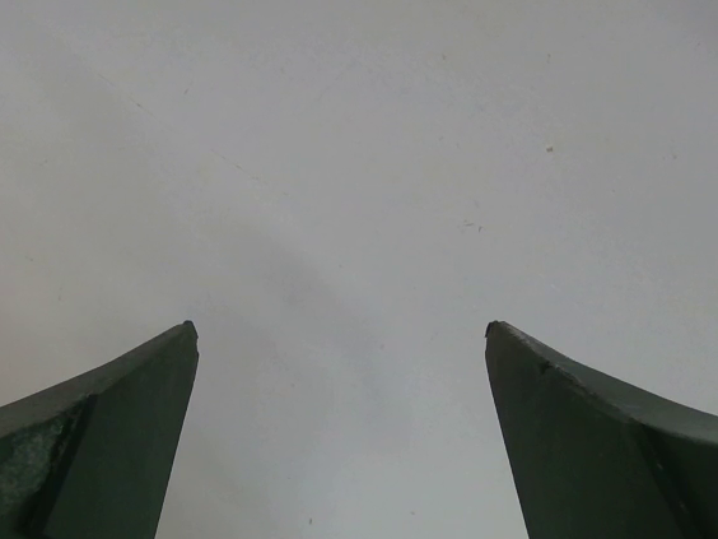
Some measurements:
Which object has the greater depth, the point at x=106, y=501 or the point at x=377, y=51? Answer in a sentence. Ranking the point at x=106, y=501 and the point at x=377, y=51 by depth, the farther comes out as the point at x=377, y=51.
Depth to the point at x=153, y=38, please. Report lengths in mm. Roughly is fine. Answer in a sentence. The distance from the camera to the point at x=153, y=38 is 295 mm.
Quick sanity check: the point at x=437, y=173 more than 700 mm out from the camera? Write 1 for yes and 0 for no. 0
